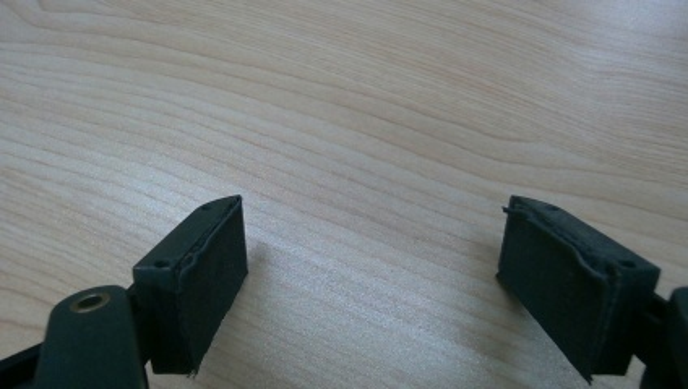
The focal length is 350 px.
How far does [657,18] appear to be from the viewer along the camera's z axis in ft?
0.52

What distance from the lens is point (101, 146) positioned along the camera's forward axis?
0.414 ft

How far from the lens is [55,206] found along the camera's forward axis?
0.12 meters

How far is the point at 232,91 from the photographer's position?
13.9 cm

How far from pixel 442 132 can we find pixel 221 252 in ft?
0.30

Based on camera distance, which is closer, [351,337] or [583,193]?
[351,337]

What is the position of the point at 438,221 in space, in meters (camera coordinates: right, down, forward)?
(0.032, 0.008, 0.115)

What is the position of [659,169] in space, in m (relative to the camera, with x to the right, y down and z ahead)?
(0.114, -0.009, 0.125)

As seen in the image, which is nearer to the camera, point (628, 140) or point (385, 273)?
point (385, 273)

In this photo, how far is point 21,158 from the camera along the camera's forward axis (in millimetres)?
124

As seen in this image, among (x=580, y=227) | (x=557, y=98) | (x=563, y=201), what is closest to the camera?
(x=580, y=227)

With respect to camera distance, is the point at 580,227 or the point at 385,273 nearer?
the point at 580,227

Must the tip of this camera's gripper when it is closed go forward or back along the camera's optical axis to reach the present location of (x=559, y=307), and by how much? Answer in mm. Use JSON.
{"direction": "back", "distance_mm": 39}

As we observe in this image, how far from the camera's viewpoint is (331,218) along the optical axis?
0.379ft

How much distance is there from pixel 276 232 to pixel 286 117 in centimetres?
4.6

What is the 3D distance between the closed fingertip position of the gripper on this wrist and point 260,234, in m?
0.04

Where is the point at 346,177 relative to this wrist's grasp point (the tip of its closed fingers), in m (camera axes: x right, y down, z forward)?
(-0.008, -0.014, 0.010)

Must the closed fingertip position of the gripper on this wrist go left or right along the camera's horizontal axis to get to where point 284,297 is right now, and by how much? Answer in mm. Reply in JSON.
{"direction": "left", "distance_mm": 26}

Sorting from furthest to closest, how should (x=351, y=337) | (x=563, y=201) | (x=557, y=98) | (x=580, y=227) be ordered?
1. (x=557, y=98)
2. (x=563, y=201)
3. (x=351, y=337)
4. (x=580, y=227)

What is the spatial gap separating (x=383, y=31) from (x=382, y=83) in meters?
0.03

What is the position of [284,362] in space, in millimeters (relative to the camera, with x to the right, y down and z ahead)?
(-16, 46, 96)

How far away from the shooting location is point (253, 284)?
105 mm

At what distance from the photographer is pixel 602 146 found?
5.08 inches

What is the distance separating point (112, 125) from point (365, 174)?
0.10 metres

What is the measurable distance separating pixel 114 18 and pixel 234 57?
6.1 cm

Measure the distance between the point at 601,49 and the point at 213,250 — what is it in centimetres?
17.7

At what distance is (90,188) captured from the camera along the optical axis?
11.9 centimetres
